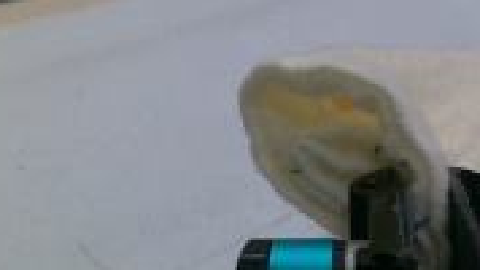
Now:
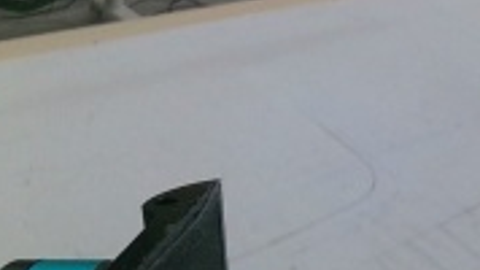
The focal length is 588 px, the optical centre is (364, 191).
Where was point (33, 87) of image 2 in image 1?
[19, 61]
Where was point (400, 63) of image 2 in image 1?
[402, 17]
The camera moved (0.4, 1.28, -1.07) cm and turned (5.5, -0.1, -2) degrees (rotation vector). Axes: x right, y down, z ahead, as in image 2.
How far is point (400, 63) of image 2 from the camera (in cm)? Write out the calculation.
In image 1: (402, 17)
Lens distortion: small
Corrected for the turn = (402, 17) rotated by (-5.5, 0.1, 2) degrees = (407, 78)
Disparity in y = 78 - 63 = 15 px
Pixels from centre = 78 - 191 = -113 px
Depth = (focal length * move down - pixels from centre * move ahead) / disparity = (588 * 1.28 - (-113) * (-1.07)) / 15 = (752.64 - 120.91) / 15 = 631.73 / 15 = 42.1 cm
